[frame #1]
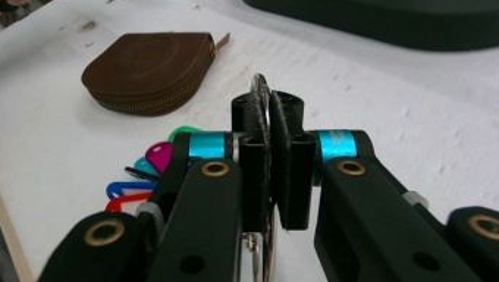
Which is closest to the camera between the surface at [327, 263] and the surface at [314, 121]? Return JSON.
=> {"estimate": "surface at [327, 263]"}
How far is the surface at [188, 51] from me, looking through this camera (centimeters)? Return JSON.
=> {"estimate_cm": 25.7}
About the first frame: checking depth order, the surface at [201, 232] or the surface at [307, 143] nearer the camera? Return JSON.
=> {"estimate": "surface at [201, 232]"}
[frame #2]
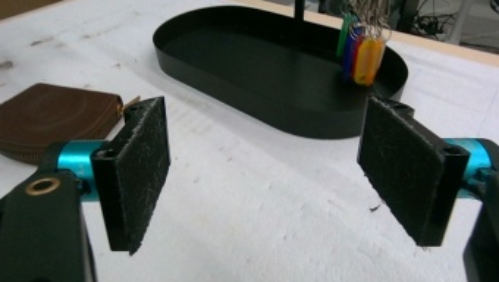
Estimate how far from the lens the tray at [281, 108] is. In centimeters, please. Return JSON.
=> {"estimate_cm": 26.6}
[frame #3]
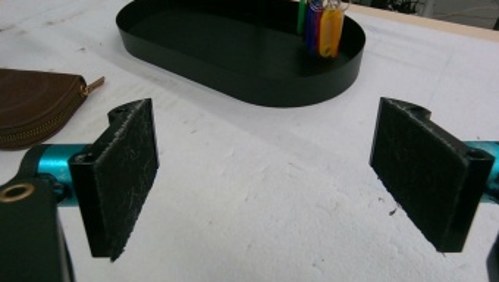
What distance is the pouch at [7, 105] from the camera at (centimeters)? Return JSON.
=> {"estimate_cm": 25.9}
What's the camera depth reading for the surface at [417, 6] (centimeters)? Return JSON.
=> {"estimate_cm": 182.4}
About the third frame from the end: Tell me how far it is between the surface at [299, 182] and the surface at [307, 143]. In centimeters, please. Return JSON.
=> {"estimate_cm": 1.1}
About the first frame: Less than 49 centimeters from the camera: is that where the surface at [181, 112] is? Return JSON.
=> {"estimate": true}
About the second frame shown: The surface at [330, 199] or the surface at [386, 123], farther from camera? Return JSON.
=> {"estimate": "surface at [330, 199]"}
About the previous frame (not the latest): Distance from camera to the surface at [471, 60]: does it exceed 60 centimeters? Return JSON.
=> {"estimate": false}
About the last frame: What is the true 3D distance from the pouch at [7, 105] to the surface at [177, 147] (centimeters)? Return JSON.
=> {"estimate_cm": 15.1}
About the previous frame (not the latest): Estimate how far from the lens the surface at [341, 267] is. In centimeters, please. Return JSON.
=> {"estimate_cm": 19.0}
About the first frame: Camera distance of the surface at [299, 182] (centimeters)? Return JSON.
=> {"estimate_cm": 8.6}
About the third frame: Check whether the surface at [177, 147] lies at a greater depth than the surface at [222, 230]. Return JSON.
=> {"estimate": true}
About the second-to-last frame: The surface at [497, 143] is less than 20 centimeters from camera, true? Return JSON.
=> {"estimate": false}
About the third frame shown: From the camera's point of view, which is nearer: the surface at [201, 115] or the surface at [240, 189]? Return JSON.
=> {"estimate": "surface at [240, 189]"}
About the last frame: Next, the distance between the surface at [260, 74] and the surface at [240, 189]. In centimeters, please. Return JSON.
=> {"estimate_cm": 14.0}
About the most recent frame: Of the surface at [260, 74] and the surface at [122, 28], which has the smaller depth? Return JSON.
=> {"estimate": "surface at [260, 74]"}
